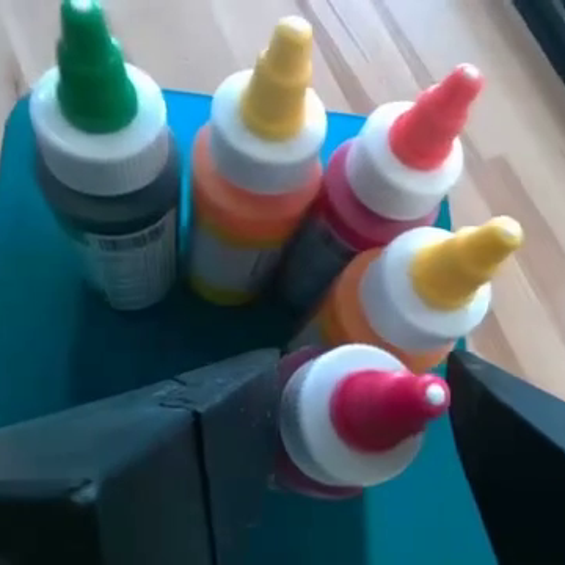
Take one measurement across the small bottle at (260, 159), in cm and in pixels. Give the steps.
Actual span ≈ 3.2 cm
Opposite edges: (193, 156), (318, 163)
Apparent span = √((318 - 193)² + (163 - 156)²) = 125 px
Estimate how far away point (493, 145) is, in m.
0.273
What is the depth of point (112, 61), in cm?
9.5
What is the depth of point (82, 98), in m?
0.096
